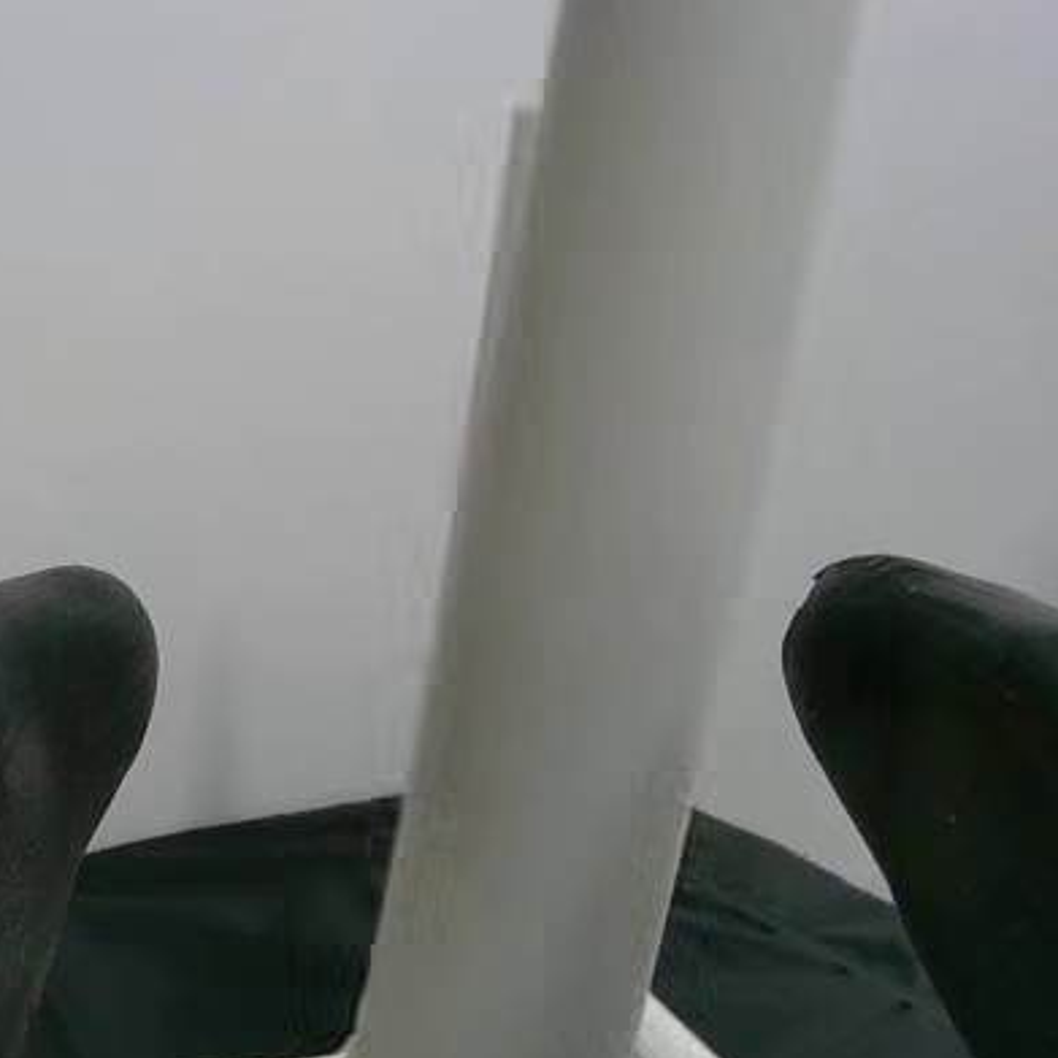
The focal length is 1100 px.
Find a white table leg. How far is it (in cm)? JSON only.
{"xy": [588, 583], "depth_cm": 8.0}
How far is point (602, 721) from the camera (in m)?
0.081
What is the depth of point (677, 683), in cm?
8.0
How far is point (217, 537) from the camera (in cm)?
61.2
